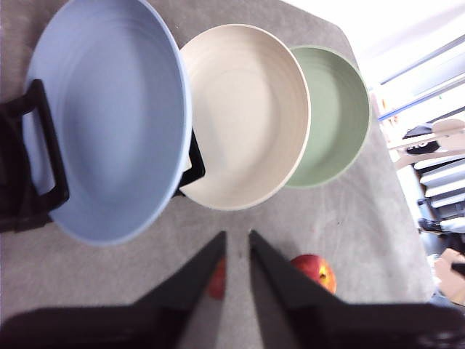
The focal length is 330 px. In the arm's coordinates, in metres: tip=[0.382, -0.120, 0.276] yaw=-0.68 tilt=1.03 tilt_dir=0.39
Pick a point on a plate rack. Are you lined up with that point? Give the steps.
Plate rack: at (29, 167)
Where the gripper would land if it went straight down: (60, 314)
Gap right in the image ~ -0.061 m
Gap up in the image ~ 0.118 m
Image right, in the arm's axes = (cos(yaw), sin(yaw)) = (cos(-0.68), sin(-0.68)) = (0.778, -0.629)
Image up, in the arm's axes = (-sin(yaw), cos(yaw)) = (0.629, 0.778)
Move = gap right * image right + gap up * image up = -0.061 * (0.778, -0.629) + 0.118 * (0.629, 0.778) = (0.027, 0.130) m
New position = tip + move = (0.382, -0.120) + (0.027, 0.130) = (0.409, 0.010) m
Length of the move = sqrt(0.027**2 + 0.130**2) = 0.133 m
Lined up (within 0.02 m)? 0.133 >= 0.02, so no
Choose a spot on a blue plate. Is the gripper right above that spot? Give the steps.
Blue plate: at (110, 123)
Where the gripper would land if it went straight down: (60, 314)
Gap right in the image ~ -0.019 m (measured in the arm's xy plane; from this camera angle, the point appears right of the landing spot)
Gap up in the image ~ 0.140 m
Image right, in the arm's axes = (cos(yaw), sin(yaw)) = (cos(-0.68), sin(-0.68)) = (0.778, -0.629)
Image up, in the arm's axes = (-sin(yaw), cos(yaw)) = (0.629, 0.778)
Move = gap right * image right + gap up * image up = -0.019 * (0.778, -0.629) + 0.140 * (0.629, 0.778) = (0.073, 0.121) m
New position = tip + move = (0.382, -0.120) + (0.073, 0.121) = (0.455, 0.001) m
Length of the move = sqrt(0.073**2 + 0.121**2) = 0.141 m
Lined up (within 0.02 m)? 0.141 >= 0.02, so no
